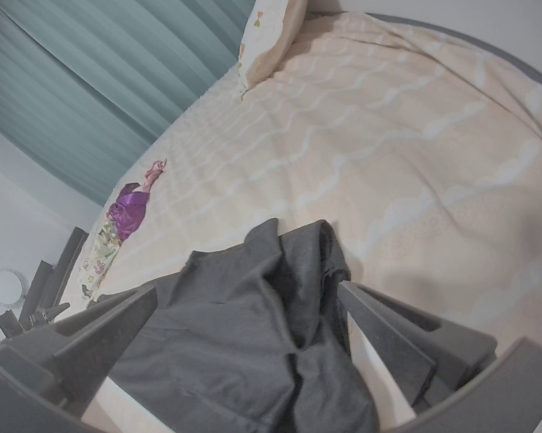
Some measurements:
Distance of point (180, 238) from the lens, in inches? 13in.
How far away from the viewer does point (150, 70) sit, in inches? 43in.
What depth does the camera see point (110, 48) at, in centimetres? 85cm.
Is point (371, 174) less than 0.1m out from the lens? No.
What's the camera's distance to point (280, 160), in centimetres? 27cm.
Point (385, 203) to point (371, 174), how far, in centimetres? 3cm.
